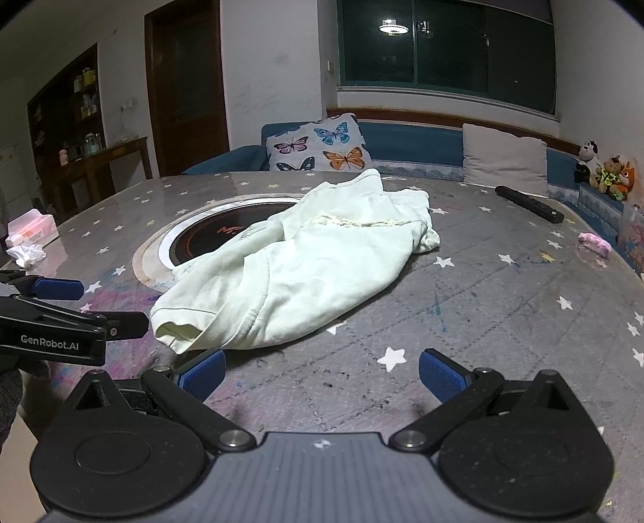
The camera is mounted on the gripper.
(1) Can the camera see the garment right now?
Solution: yep
